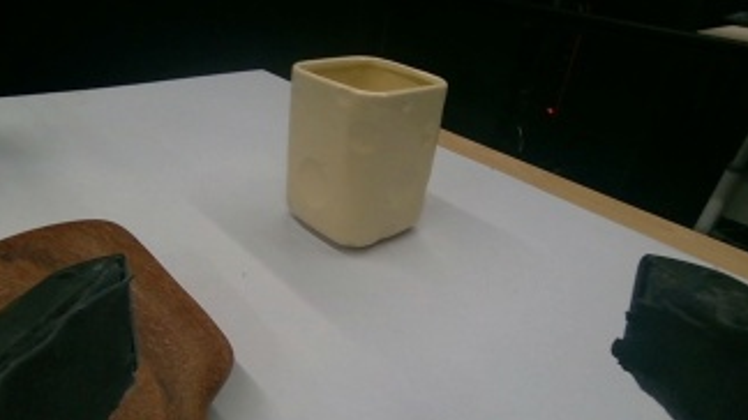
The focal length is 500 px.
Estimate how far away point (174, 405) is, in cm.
18.3
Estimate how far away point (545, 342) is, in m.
0.282
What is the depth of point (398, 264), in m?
0.337
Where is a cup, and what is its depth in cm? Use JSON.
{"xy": [363, 151], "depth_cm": 30.1}
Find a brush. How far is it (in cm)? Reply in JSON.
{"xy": [176, 342], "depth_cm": 20.3}
